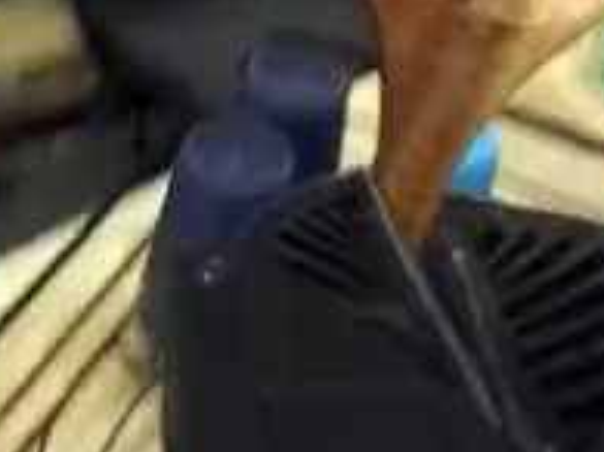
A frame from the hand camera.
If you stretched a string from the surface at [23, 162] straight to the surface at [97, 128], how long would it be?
approx 0.6 feet

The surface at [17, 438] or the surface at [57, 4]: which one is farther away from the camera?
The farther one is the surface at [57, 4].

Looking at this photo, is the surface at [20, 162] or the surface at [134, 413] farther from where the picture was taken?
I'd go with the surface at [20, 162].

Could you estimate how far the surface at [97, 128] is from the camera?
Approximately 7.1 feet.

